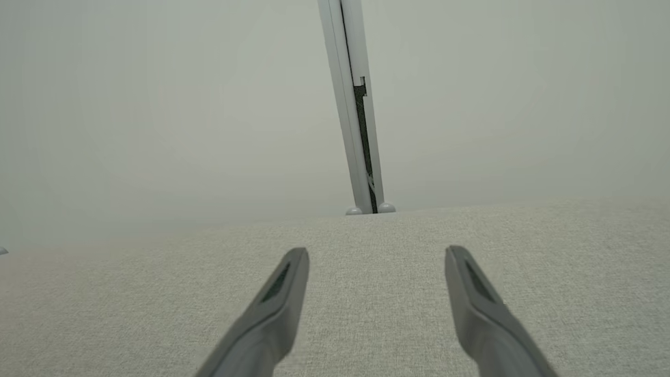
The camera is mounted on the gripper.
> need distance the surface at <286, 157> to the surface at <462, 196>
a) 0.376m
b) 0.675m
a
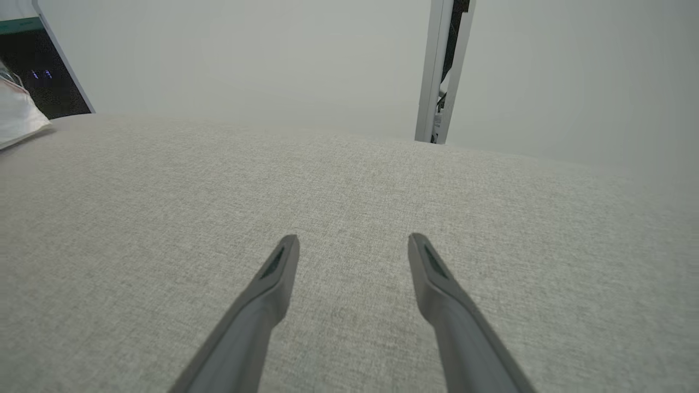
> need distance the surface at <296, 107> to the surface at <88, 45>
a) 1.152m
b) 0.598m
b
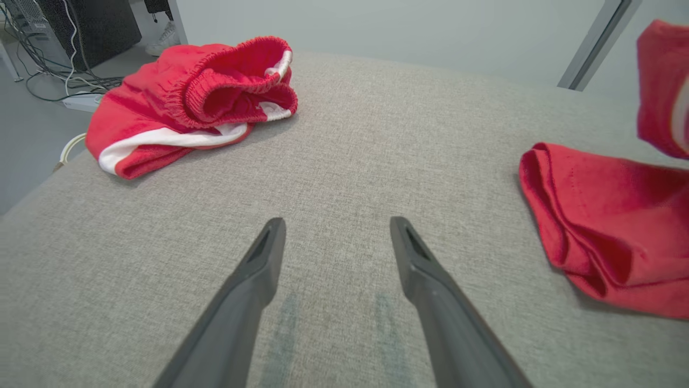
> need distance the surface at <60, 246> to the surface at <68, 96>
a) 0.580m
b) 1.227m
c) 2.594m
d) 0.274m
b
